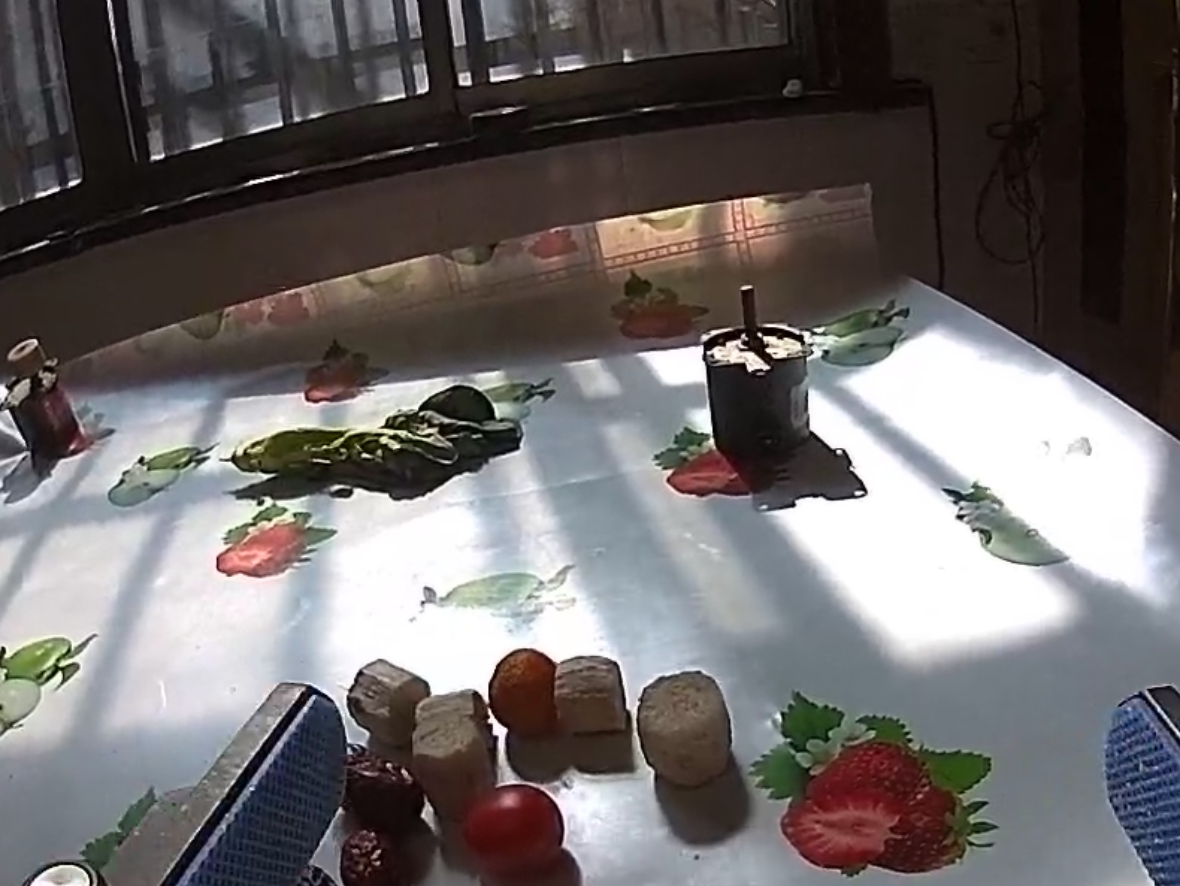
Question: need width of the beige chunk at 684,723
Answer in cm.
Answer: 3.1 cm

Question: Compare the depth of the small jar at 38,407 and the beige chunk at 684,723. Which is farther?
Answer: The small jar, it's more distant.

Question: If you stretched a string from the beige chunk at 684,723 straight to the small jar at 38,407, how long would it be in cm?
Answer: It's about 68.4 cm.

